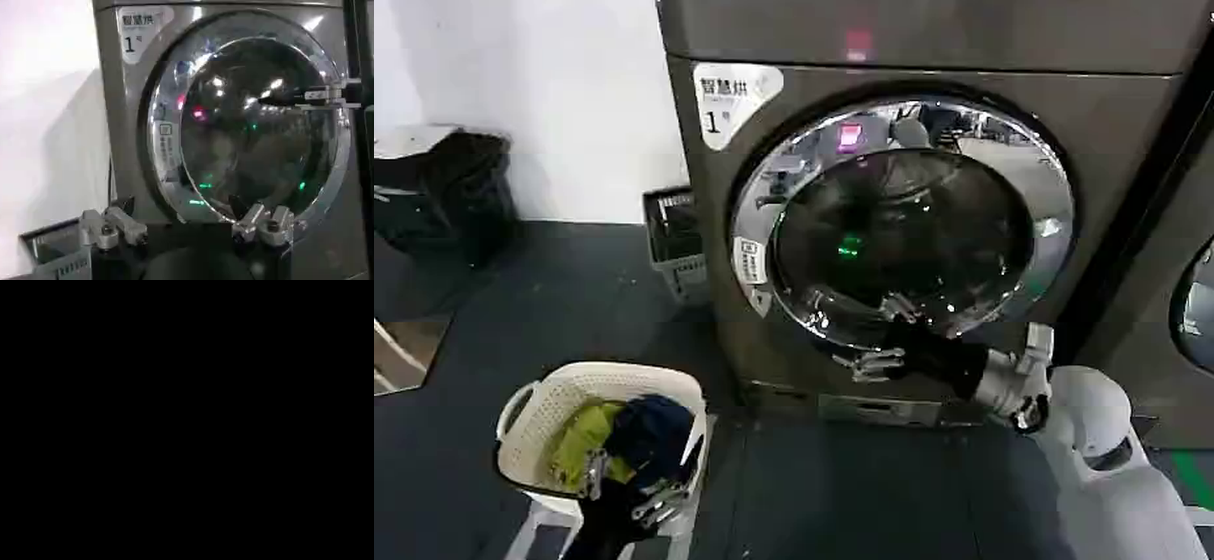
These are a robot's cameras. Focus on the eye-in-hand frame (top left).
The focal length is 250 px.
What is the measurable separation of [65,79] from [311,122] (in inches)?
38.37

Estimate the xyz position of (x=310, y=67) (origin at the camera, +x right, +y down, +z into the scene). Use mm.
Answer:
(292, -171, 613)

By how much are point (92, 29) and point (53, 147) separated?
0.564 m

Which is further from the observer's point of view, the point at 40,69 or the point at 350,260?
the point at 40,69

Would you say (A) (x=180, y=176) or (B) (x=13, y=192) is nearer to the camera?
(A) (x=180, y=176)

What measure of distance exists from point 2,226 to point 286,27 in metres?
1.180

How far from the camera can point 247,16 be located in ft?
1.895

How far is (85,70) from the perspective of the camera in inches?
44.08

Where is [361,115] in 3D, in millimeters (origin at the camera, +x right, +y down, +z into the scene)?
(482, -68, 722)

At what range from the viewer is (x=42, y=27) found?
1043 millimetres

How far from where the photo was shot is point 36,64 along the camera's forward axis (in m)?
1.027

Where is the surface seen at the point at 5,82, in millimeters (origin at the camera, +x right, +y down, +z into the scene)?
(-733, -233, 971)

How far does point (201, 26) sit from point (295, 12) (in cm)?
31.2

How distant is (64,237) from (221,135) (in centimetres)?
83.5

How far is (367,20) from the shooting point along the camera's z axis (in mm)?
752

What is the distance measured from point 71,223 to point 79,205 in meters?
0.086

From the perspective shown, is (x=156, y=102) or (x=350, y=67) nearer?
(x=156, y=102)

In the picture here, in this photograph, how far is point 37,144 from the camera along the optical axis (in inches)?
40.08

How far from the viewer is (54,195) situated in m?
1.040

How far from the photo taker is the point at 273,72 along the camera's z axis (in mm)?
630

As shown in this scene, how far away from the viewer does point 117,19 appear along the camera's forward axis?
53.6cm
